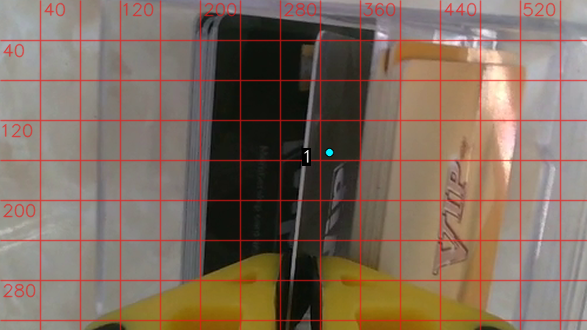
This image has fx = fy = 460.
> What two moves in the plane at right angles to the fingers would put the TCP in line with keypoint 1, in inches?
0.2 to the right and 1.1 up
